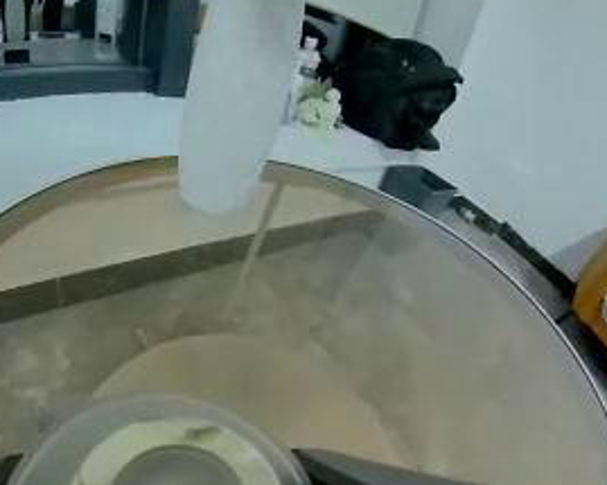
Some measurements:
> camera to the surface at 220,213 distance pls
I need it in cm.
Approx. 29.3 cm.
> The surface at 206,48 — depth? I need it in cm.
Approx. 22.1 cm.
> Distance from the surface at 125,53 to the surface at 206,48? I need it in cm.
Approx. 80.7 cm.
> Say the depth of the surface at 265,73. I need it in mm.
Approx. 228 mm.
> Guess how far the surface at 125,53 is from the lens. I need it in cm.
Approx. 80.3 cm.
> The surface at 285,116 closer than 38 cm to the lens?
Nope.
